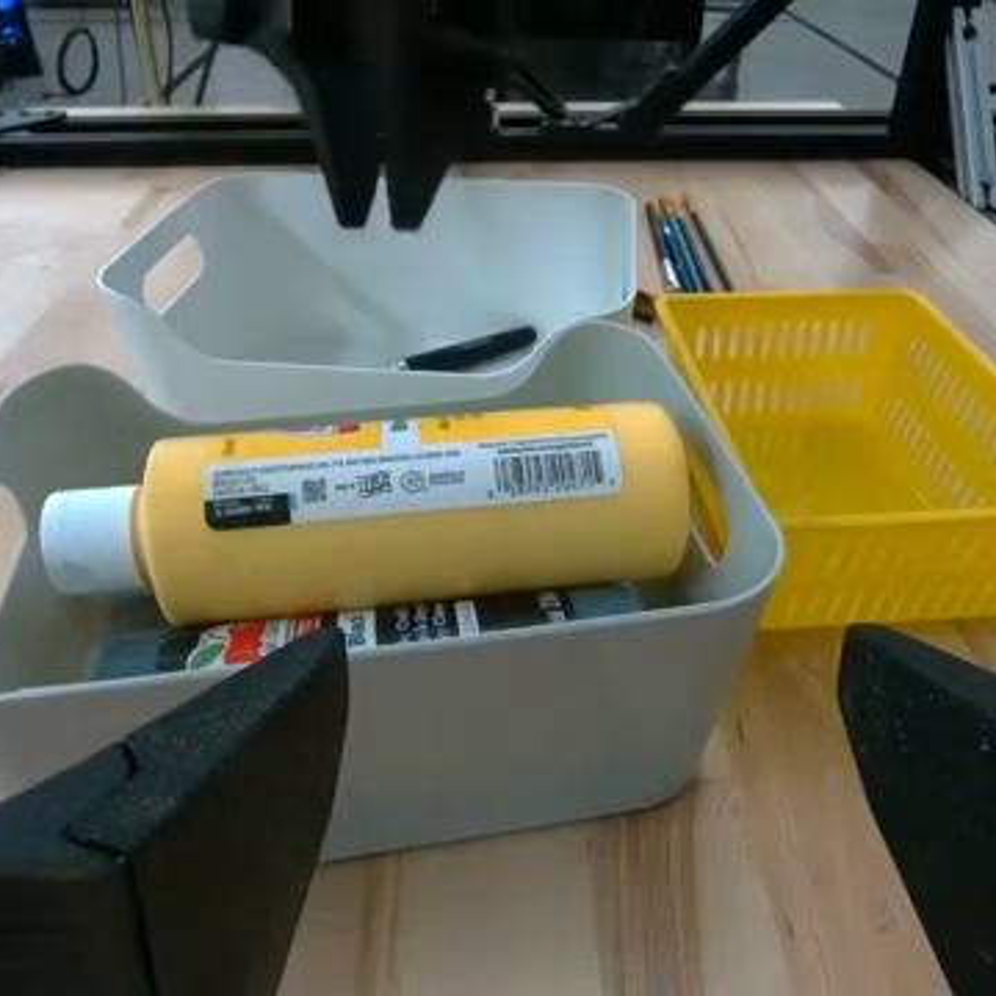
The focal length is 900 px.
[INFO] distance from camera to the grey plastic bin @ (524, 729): 205 millimetres.
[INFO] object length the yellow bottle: 166 millimetres.
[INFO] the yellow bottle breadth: 46 millimetres.
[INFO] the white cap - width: 24 millimetres.
